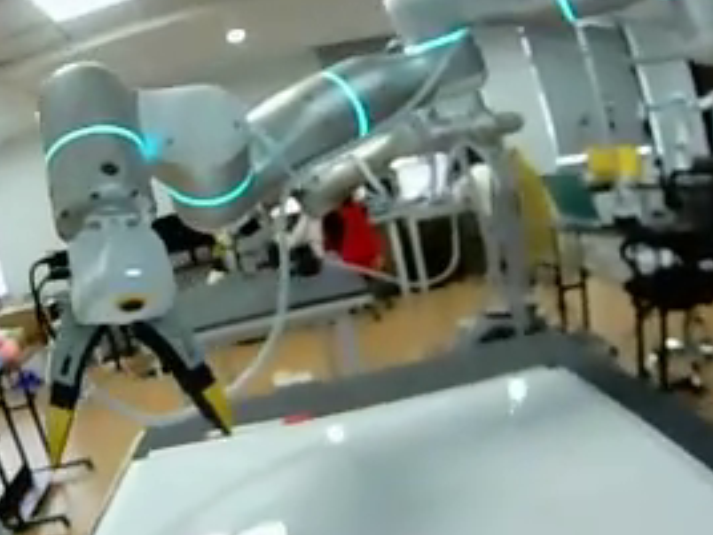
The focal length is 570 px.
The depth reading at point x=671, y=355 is 2.3 meters.
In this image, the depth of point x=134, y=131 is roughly 0.5 meters.
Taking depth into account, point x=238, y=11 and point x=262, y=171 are 3.8 meters apart.
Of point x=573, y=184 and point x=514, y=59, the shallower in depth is point x=573, y=184.
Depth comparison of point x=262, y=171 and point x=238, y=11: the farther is point x=238, y=11.
